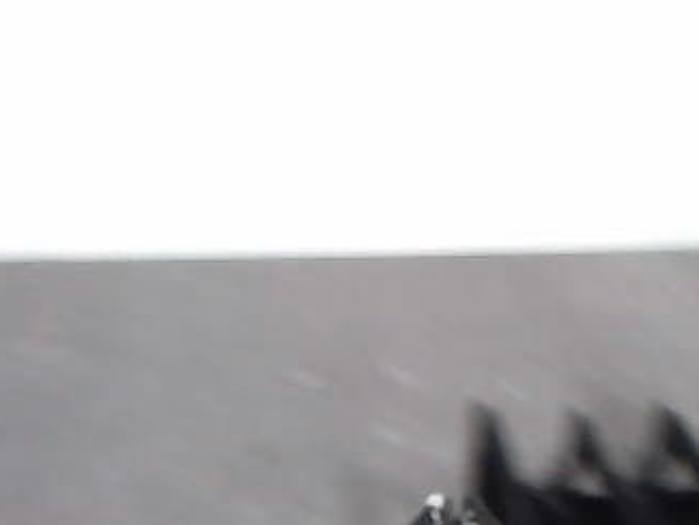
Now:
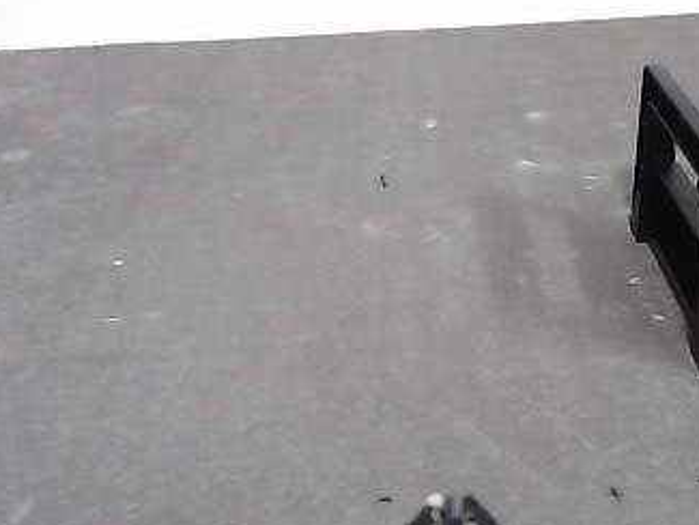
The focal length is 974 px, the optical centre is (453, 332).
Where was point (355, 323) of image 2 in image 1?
out of view
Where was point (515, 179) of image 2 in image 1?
[378, 455]
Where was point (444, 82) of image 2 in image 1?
[324, 328]
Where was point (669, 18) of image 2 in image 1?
[526, 257]
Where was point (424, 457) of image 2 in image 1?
out of view
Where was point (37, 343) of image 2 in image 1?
out of view
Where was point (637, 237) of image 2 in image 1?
out of view
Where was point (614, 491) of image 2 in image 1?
out of view
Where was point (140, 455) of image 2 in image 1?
out of view
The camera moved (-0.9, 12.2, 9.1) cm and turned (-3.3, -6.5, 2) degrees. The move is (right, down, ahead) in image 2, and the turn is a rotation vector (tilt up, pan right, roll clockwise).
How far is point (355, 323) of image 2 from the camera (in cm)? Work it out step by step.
Same point in image 1: out of view, so can't triangulate
Depth by eye ≈ 39.6 cm
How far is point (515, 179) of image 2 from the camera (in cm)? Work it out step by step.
Same point in image 1: (378, 455)
Lens distortion: small
Corrected for the turn = (378, 455) rotated by (3.3, 6.5, -2) degrees = (492, 399)
Disparity in y = 399 - 179 = 220 px
Pixels from centre = 399 - 332 = 67 px
Depth = (focal length * move down - pixels from centre * move ahead) / disparity = (974 * 12.2 - 67 * 9.1) / 220 = (11882.8 - 609.7) / 220 = 11273.1 / 220 = 51.2 cm
